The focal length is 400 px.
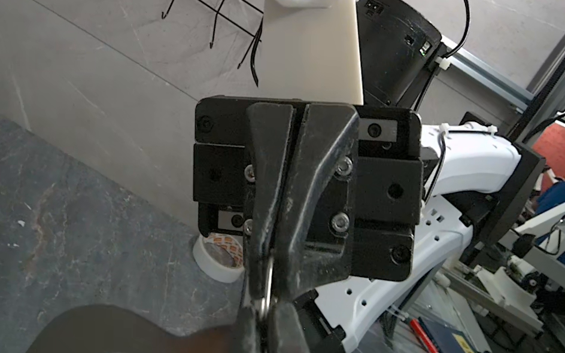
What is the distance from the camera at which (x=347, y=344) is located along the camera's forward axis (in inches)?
18.15

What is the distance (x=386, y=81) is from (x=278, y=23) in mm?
101

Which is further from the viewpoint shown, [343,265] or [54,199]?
[54,199]

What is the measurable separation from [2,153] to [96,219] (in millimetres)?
174

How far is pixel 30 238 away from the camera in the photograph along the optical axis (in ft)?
1.70

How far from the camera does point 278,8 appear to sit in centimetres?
16.1

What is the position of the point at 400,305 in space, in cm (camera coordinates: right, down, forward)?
(22.4, 22.1, 83.2)

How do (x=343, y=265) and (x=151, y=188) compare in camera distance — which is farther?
(x=151, y=188)

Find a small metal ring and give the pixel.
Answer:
[267, 279]

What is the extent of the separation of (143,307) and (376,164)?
1.509ft

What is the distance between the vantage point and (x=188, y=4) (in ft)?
2.13

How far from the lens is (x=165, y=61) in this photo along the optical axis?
68.8 centimetres

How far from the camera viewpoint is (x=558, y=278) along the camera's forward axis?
764mm

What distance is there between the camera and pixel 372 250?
0.18m

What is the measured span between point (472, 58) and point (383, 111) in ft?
1.86

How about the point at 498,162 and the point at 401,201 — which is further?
the point at 498,162

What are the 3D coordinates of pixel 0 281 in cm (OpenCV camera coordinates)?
(-31.3, 10.5, 45.7)

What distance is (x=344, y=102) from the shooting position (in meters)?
0.18
